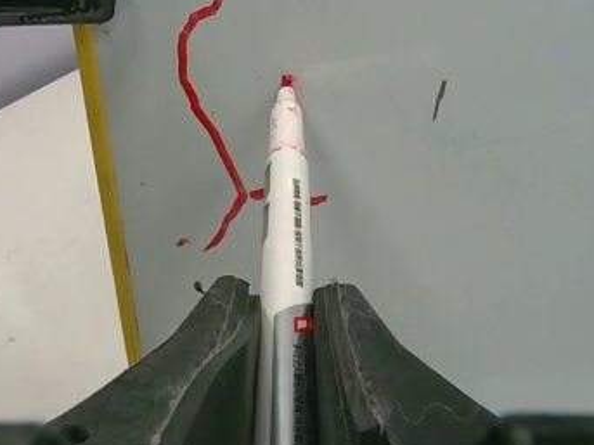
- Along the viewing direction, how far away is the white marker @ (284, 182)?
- Close to 0.179 meters.
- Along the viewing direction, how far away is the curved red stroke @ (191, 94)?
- Close to 0.213 meters.
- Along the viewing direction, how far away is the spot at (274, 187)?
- Close to 0.179 meters.
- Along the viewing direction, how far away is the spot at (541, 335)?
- Close to 0.212 meters.
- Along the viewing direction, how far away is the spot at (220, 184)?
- Close to 0.226 meters.
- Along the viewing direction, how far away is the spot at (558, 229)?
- Close to 0.194 meters.
